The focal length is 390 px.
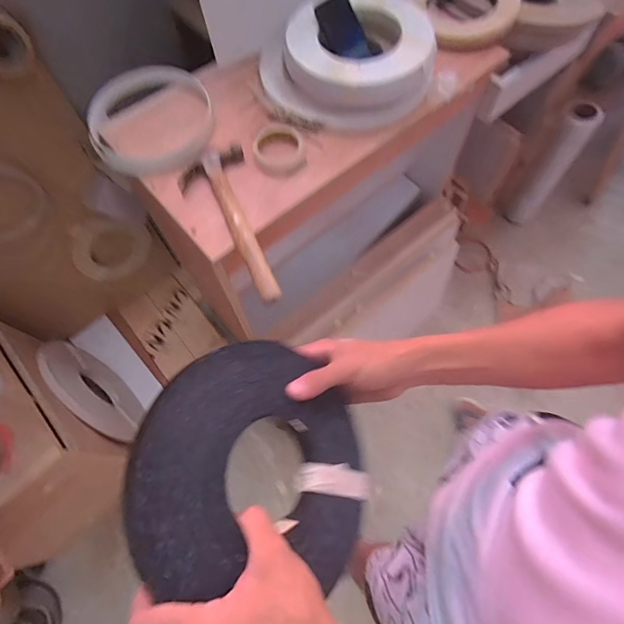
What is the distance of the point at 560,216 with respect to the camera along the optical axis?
1.701m

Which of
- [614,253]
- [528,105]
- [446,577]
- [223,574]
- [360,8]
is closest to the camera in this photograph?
[223,574]

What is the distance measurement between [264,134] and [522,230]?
53.61 inches

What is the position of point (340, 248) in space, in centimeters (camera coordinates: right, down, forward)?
(8.7, -19.0, 116.4)

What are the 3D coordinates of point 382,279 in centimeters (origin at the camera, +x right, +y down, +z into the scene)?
(21.6, -10.0, 119.6)

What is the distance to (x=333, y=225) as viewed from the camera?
1.146 m

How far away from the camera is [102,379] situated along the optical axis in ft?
4.203

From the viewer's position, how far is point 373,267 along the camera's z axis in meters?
1.174

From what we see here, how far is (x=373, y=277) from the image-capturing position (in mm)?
1185

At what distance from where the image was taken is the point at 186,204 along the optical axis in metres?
0.705

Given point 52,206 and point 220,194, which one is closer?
point 220,194

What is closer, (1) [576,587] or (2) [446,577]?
(1) [576,587]

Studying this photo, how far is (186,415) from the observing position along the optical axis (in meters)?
0.294

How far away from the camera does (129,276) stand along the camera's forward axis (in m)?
1.498

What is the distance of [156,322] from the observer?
1.552 metres

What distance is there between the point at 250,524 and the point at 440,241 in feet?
3.628

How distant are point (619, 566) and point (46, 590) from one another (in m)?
1.610

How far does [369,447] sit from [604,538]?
1.127 metres

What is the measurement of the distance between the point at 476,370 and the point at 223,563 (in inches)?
11.51

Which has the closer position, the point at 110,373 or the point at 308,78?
the point at 308,78

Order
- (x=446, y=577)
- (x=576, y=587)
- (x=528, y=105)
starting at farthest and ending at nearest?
(x=528, y=105)
(x=446, y=577)
(x=576, y=587)

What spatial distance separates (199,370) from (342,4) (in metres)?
0.811

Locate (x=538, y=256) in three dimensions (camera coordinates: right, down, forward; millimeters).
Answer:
(979, -242, 1680)
